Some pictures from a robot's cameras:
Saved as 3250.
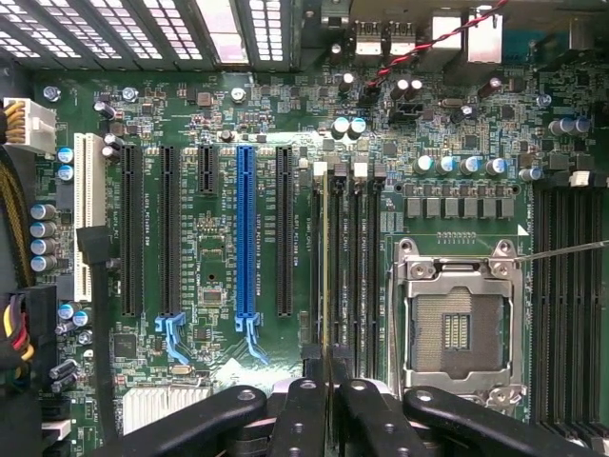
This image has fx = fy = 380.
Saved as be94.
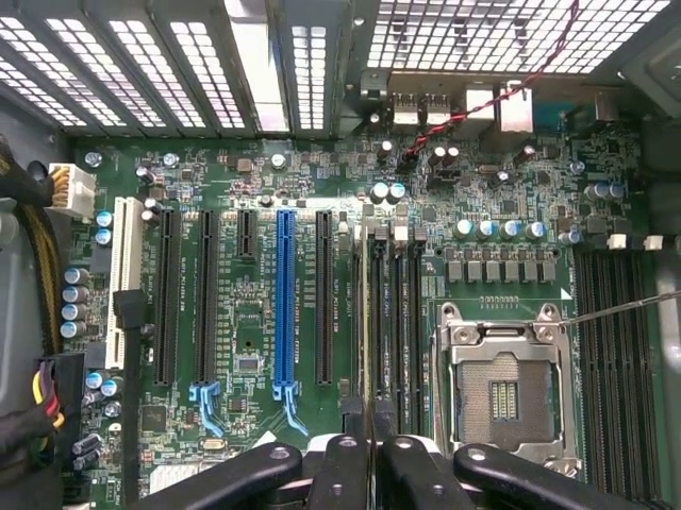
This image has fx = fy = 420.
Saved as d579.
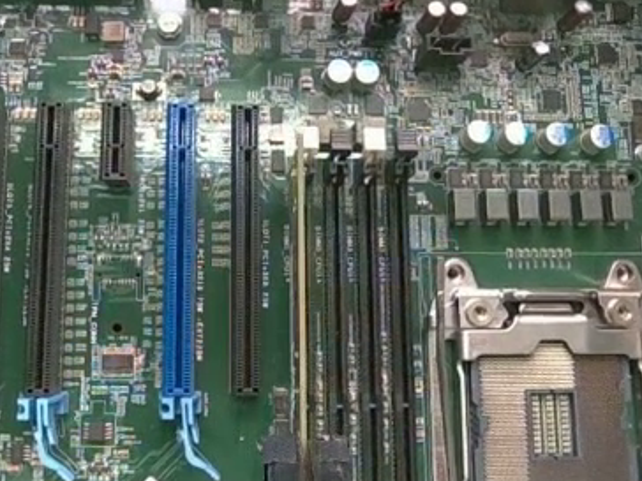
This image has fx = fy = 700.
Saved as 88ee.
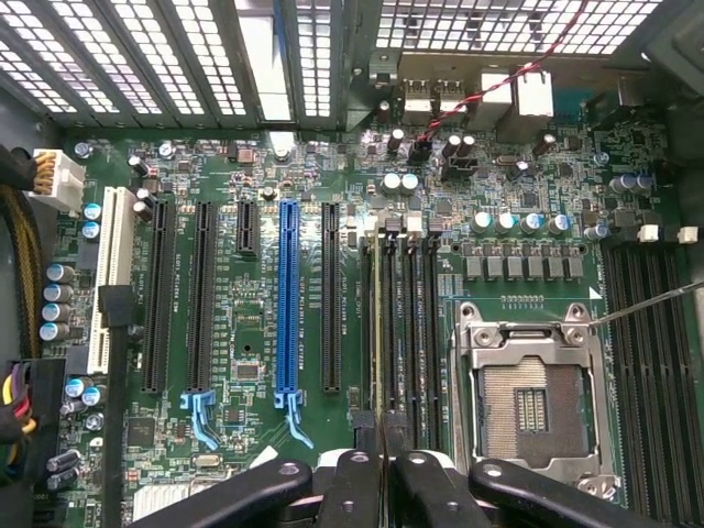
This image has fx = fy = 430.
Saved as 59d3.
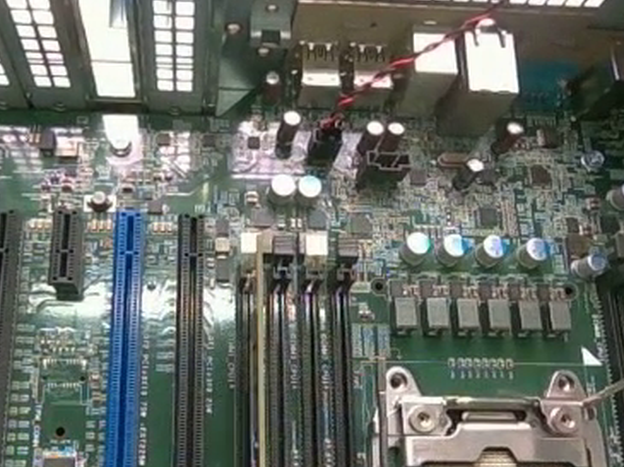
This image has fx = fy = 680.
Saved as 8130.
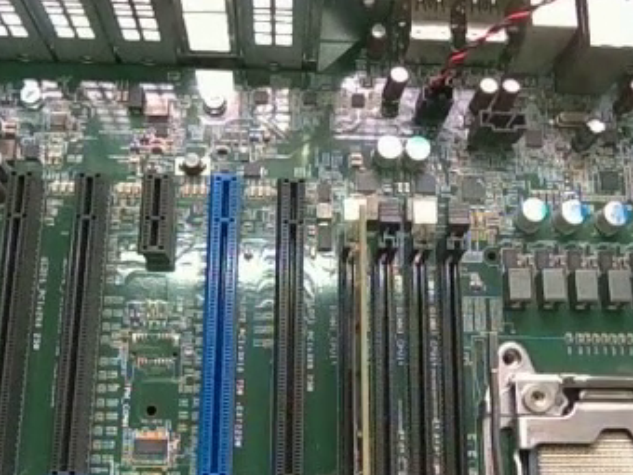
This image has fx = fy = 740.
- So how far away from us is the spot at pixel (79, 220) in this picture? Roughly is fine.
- 22 centimeters
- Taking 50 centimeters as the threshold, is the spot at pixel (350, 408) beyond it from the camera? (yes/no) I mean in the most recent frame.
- no
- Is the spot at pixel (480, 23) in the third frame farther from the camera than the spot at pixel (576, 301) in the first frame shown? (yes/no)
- yes
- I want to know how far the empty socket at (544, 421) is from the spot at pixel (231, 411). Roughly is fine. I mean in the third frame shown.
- 10 centimeters
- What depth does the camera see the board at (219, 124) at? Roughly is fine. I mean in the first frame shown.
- 20 centimeters
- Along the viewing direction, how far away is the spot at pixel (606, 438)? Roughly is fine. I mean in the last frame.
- 21 centimeters
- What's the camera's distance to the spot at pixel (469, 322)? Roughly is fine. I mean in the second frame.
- 22 centimeters
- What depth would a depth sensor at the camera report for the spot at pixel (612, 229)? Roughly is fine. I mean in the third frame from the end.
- 22 centimeters
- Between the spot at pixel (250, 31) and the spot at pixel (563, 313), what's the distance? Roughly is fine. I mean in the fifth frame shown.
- 14 centimeters
